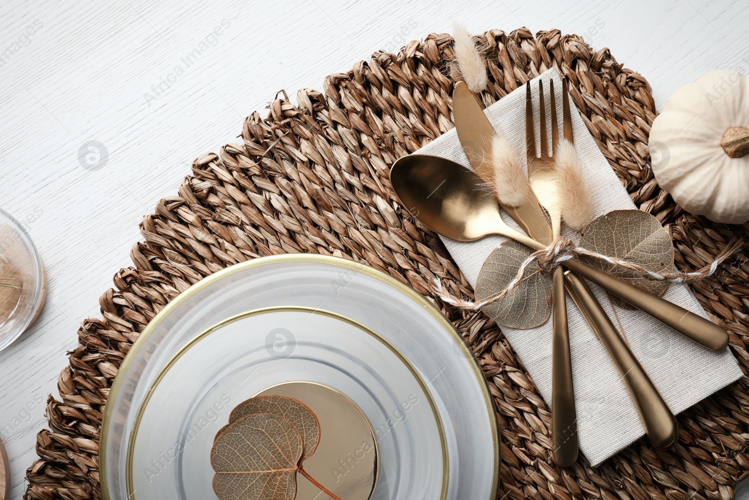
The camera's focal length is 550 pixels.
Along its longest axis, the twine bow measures 16.4 centimeters.
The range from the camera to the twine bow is 29.5 centimeters.
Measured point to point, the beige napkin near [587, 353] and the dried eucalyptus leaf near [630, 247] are 6.2 centimeters apart.
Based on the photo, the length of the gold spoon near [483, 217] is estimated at 20.7 centimeters.
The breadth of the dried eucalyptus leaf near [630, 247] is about 5.0 centimeters.
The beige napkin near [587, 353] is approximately 9.3 centimeters in width.
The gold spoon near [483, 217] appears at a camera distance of 30.6 centimeters.
